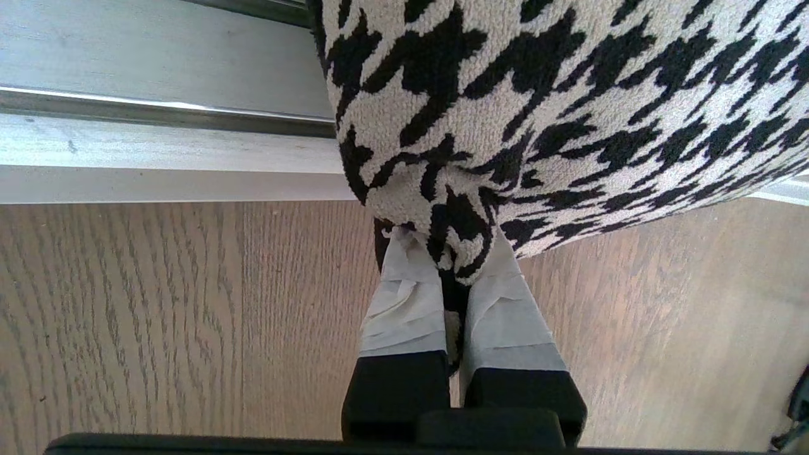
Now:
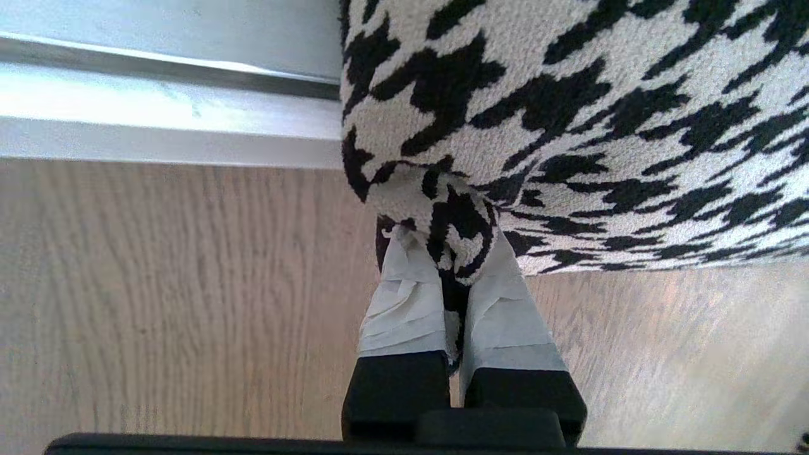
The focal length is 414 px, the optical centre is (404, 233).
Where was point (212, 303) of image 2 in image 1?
[127, 359]
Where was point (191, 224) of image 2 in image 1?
[97, 273]
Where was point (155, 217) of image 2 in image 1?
[53, 269]
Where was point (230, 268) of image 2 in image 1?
[146, 318]
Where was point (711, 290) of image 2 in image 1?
[659, 301]
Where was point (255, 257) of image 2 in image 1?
[174, 304]
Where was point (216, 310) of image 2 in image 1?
[132, 366]
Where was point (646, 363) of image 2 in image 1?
[608, 381]
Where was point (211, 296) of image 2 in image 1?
[125, 350]
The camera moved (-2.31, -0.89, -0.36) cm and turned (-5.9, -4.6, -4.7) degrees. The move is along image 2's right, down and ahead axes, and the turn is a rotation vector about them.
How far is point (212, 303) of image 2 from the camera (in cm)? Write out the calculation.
In image 1: (127, 359)
Lens distortion: small
Corrected for the turn = (127, 359) rotated by (5.9, 4.6, 4.7) degrees = (171, 289)
Parallax in x = 171 - 212 = -41 px
Pixels from centre = 171 - 404 = -233 px
Depth = (focal length * move right - pixels from centre * move ahead) / parallax = (414 * (-2.31) - (-233) * (-0.36)) / (-41) = (-956.34 - 83.88) / (-41) = -1040.22 / (-41) = 25.4 cm
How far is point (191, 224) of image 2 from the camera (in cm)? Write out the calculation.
In image 1: (97, 273)
Lens distortion: small
Corrected for the turn = (97, 273) rotated by (5.9, 4.6, 4.7) degrees = (146, 207)
Parallax in x = 146 - 191 = -45 px
Pixels from centre = 146 - 404 = -258 px
Depth = (focal length * move right - pixels from centre * move ahead) / parallax = (414 * (-2.31) - (-258) * (-0.36)) / (-45) = (-956.34 - 92.88) / (-45) = -1049.22 / (-45) = 23.3 cm
